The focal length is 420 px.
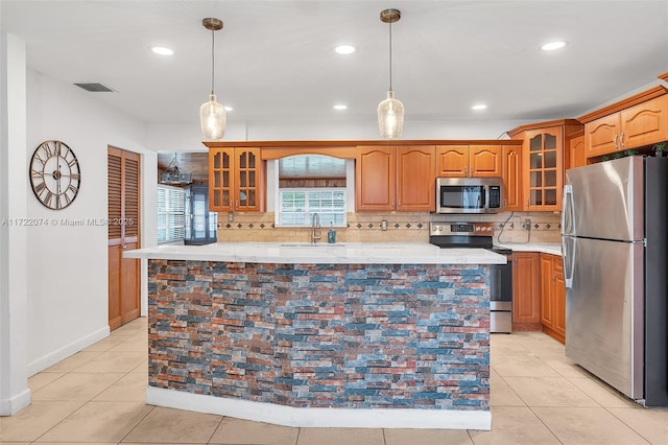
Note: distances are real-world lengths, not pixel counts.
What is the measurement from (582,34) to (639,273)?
1.67 m

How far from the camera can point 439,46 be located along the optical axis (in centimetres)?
306

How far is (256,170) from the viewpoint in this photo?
5.20 m

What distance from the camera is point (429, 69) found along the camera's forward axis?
3533 mm

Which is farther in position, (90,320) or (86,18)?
(90,320)

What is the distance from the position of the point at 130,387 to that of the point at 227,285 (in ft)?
4.26

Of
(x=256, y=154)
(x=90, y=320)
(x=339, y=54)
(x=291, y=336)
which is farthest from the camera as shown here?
(x=256, y=154)

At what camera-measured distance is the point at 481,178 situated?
5035 mm

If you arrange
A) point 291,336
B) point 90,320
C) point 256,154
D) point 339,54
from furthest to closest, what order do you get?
1. point 256,154
2. point 90,320
3. point 339,54
4. point 291,336

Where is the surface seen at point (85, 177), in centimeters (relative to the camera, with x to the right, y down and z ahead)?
(-250, -46, 423)

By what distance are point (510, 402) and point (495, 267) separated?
1.97 meters

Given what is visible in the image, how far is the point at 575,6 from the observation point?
2492 millimetres

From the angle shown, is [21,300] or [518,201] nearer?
[21,300]

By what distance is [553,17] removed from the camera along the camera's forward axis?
2625 mm

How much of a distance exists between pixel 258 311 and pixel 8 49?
7.93ft

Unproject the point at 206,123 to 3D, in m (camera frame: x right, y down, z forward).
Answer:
(-0.83, -0.64, 2.72)

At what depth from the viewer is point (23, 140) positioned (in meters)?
2.94

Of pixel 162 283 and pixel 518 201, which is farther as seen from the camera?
pixel 518 201

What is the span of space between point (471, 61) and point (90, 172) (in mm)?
3796

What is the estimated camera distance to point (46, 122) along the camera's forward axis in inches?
145

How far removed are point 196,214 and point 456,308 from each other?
8189 millimetres

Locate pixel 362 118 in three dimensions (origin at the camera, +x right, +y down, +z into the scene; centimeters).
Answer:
(36, -129, 524)

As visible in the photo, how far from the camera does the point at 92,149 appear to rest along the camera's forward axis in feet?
14.3
